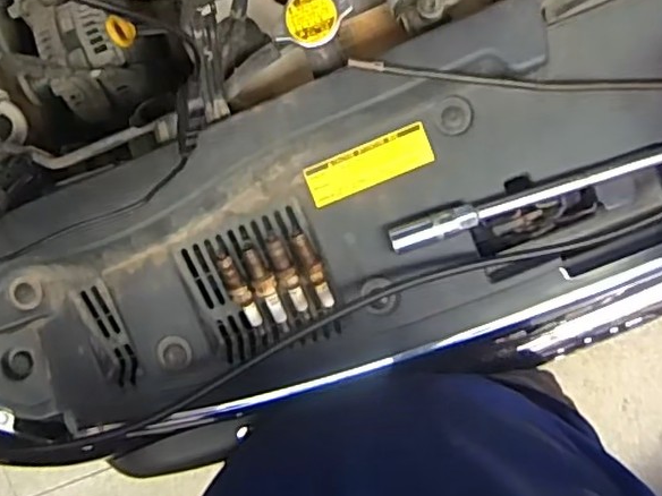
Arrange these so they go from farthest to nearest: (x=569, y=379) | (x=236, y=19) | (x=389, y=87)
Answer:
(x=569, y=379), (x=236, y=19), (x=389, y=87)

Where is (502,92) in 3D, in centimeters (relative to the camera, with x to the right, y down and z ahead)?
(12.9, -11.7, 52.8)

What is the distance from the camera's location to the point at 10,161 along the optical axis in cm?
57.3

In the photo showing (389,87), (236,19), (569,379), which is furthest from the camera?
(569,379)

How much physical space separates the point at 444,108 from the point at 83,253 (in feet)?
0.981

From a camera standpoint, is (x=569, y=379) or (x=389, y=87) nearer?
(x=389, y=87)

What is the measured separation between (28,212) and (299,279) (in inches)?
8.58

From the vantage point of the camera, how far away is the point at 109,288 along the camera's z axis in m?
0.545

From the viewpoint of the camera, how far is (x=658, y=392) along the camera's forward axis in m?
1.606

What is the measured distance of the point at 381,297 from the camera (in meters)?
0.541

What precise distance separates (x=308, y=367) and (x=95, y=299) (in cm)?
18.0

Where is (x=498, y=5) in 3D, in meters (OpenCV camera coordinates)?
(0.120, -0.174, 0.505)

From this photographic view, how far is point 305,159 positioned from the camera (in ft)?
1.740

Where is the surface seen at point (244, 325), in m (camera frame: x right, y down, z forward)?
(-0.071, 0.064, 0.563)

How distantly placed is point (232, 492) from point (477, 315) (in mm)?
244

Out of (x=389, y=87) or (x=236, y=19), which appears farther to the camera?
(x=236, y=19)

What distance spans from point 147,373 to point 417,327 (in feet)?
0.719

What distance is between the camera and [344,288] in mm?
541

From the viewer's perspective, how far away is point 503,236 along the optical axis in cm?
53.4

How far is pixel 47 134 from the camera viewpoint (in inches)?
37.31

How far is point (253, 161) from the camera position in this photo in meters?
0.522

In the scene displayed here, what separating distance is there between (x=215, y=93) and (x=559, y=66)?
256 millimetres
